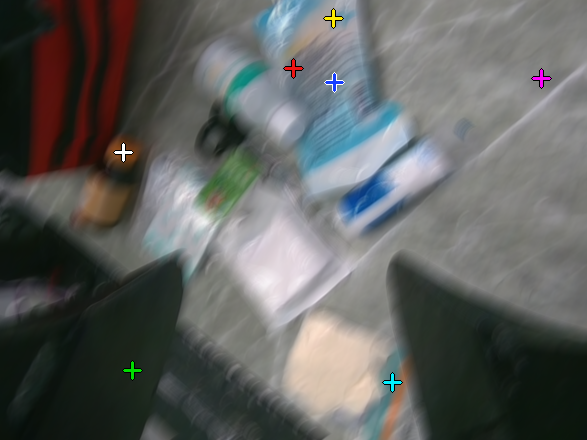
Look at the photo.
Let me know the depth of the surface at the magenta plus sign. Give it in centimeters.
23.2 centimeters
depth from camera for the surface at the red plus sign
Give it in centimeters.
30.3 centimeters
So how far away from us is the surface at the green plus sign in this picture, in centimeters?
10.2 centimeters
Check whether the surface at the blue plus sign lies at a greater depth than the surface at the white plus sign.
no
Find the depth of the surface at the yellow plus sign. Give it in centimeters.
27.4 centimeters
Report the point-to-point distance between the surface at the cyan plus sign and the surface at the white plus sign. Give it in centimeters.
33.3 centimeters
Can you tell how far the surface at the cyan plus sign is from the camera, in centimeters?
28.0 centimeters
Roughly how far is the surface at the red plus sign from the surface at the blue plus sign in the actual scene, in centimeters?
5.3 centimeters
